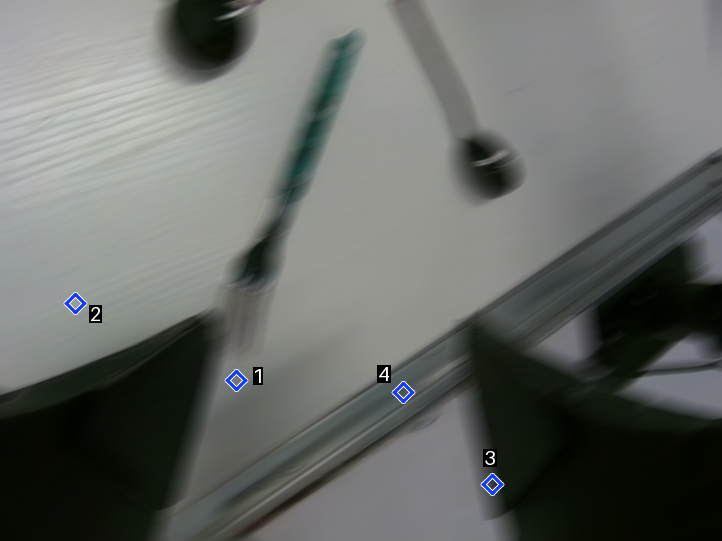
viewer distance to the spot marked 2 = 23.0 centimeters
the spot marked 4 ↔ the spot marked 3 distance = 23.0 centimeters
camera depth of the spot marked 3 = 11.5 centimeters
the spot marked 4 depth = 34.2 centimeters
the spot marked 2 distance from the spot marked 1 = 10.0 centimeters
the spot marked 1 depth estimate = 27.6 centimeters
